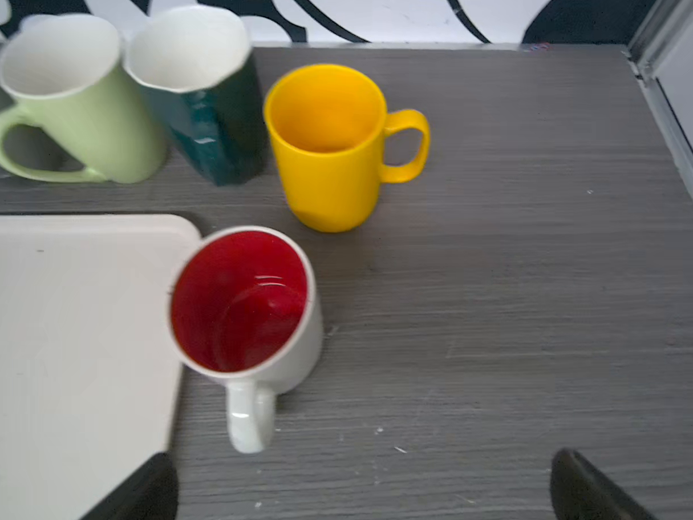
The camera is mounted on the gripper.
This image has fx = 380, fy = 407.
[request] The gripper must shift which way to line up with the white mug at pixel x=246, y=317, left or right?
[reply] Left, as far as I can tell.
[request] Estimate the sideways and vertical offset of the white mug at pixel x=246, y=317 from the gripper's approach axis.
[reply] It's 0.093m to the left and 0.080m down in the gripper's frame.
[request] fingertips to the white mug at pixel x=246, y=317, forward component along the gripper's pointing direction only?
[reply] Close to 0.167m.
